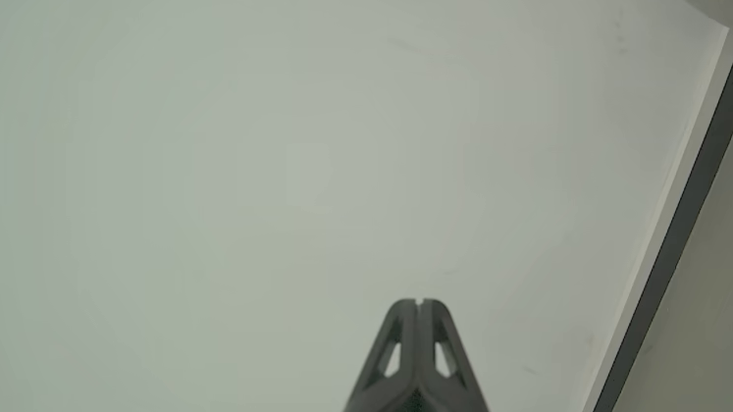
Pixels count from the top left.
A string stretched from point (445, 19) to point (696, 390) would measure 63.8 centimeters.
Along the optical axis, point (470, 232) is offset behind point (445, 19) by 11.0 centimeters.
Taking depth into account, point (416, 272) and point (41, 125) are 54.4 centimeters apart.
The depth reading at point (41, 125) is 69.0 centimeters.
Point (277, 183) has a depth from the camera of 70.9 centimeters.
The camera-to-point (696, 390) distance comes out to 63.4 centimeters.
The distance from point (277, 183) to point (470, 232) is 29.0 centimeters.
